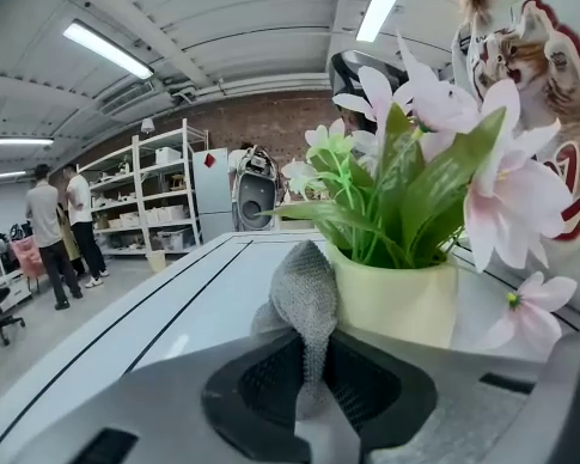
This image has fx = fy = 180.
Point [281, 92] has a depth from the camera of 260 cm.
The image puts point [200, 107] at a depth of 274 cm.
The range from the camera to point [169, 135] is 230 cm.
The distance from the camera to point [152, 150] comes out to 268 cm.
The estimated depth of point [154, 244] from the camera is 271 cm.
Point [191, 191] is at a depth of 251 cm.
Point [331, 107] has a depth from the camera of 261 cm.
